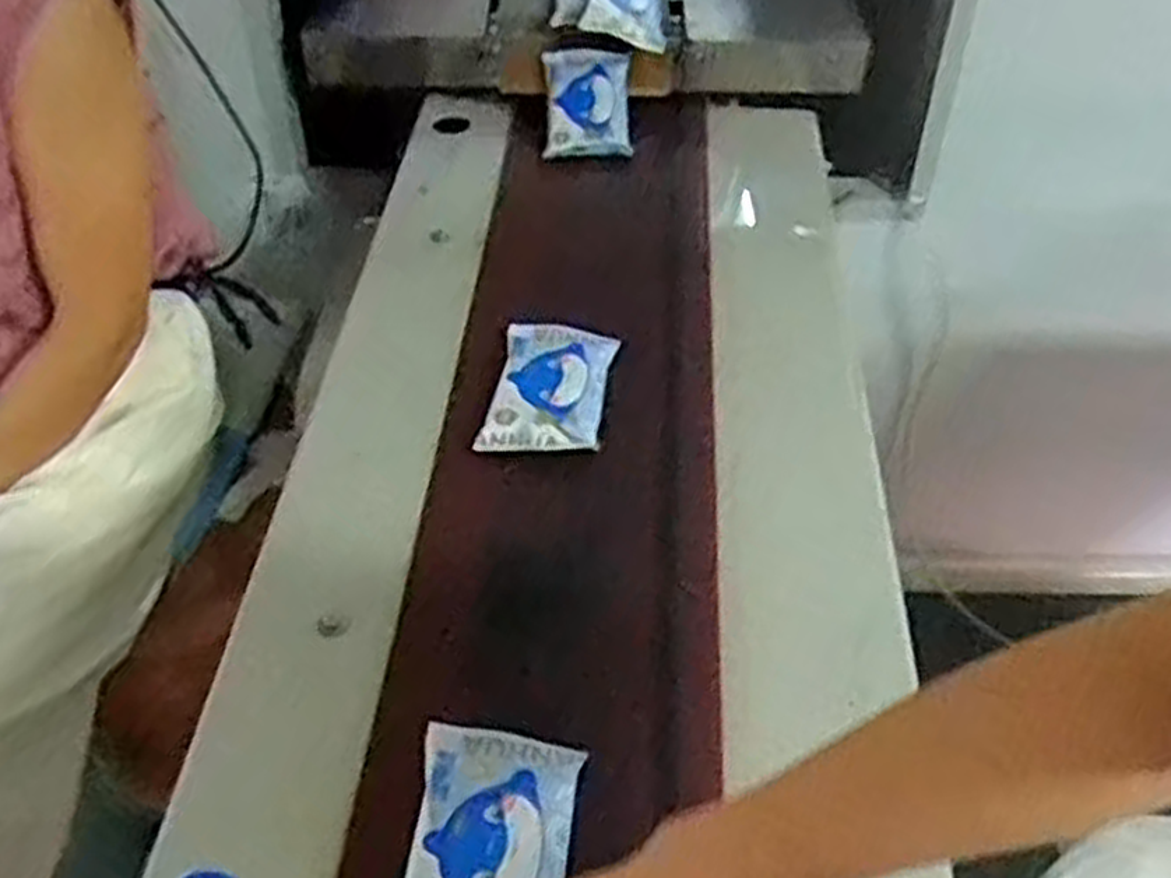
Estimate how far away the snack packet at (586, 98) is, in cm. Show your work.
Opposite edges: (586, 48), (586, 157)
Actual size ≈ 11.0 cm
Size in the image = 157 - 48 = 109 px
Focal length ≈ 1110 px
Depth = focal length · actual size / size in the image = 1110 · 11.0 / 109 = 112.0 cm
